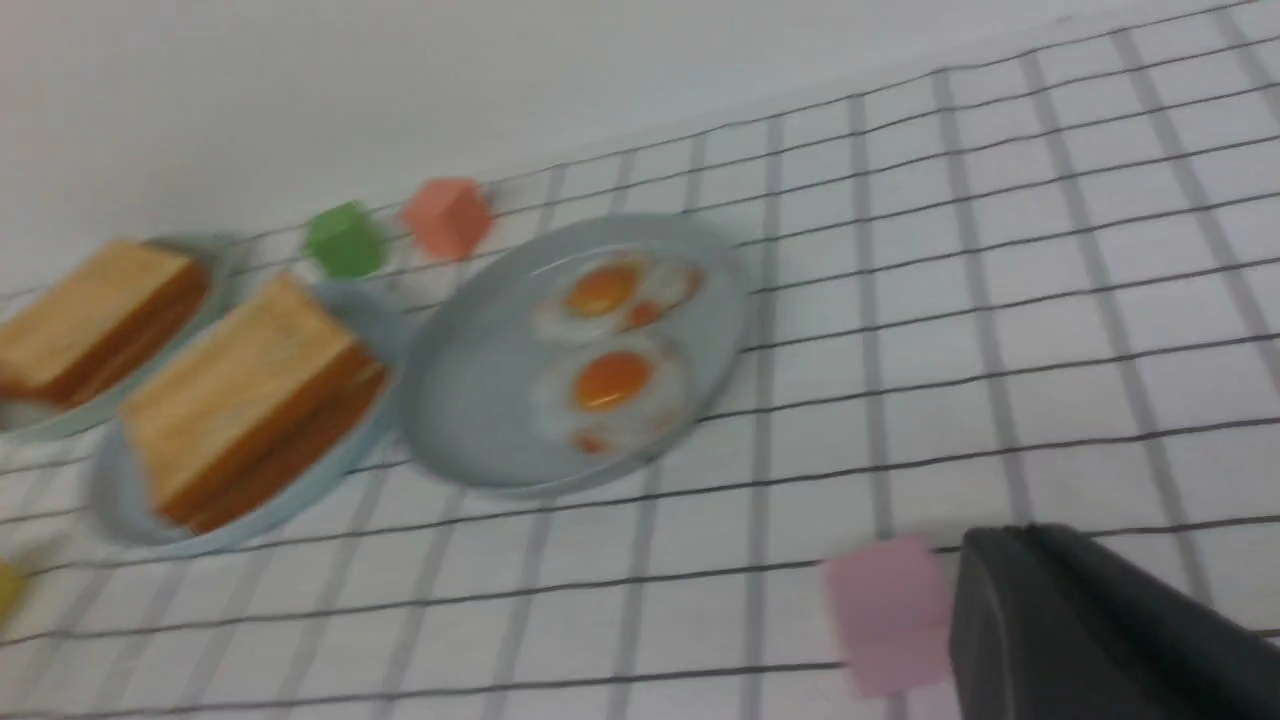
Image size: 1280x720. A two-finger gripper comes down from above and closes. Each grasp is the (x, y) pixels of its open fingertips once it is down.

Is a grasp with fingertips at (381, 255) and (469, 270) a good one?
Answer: No

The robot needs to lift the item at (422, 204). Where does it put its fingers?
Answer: [[403, 255], [503, 199]]

